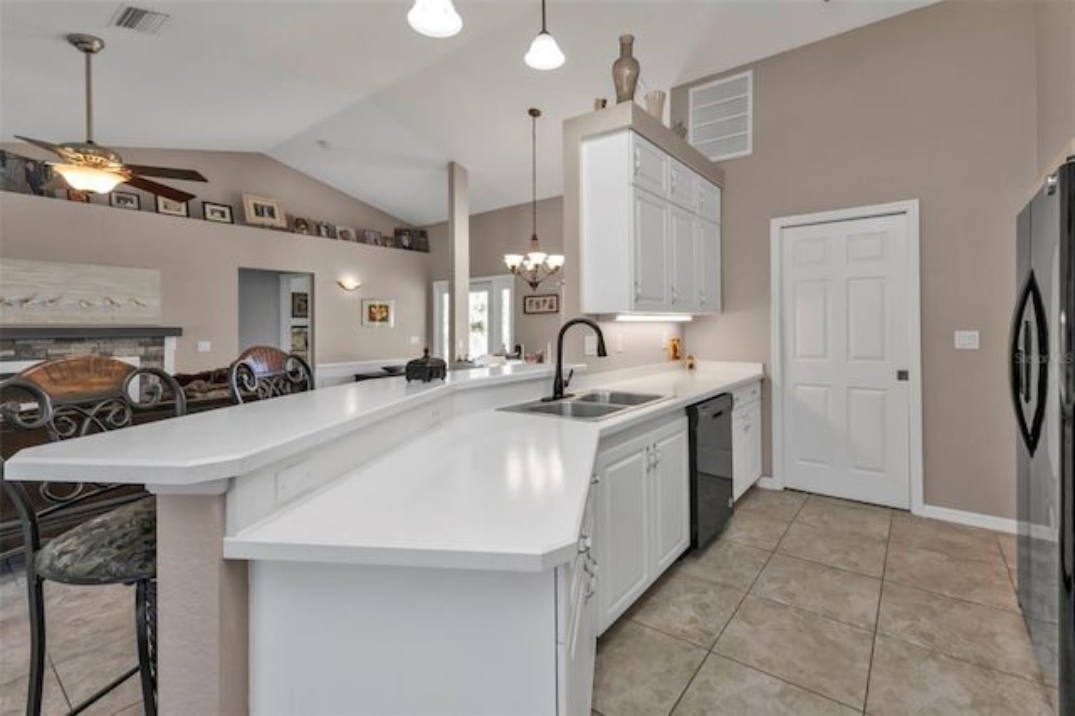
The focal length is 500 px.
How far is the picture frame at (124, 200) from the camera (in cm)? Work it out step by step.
Endpoints: (109, 197), (140, 202)
Physical span ≈ 37.4 cm
Span in pixels = √((140 − 109)² + (202 − 197)²) = 31 px
Depth = focal length × physical span / span in pixels = 500 × 37.4 / 31 = 603.2 cm
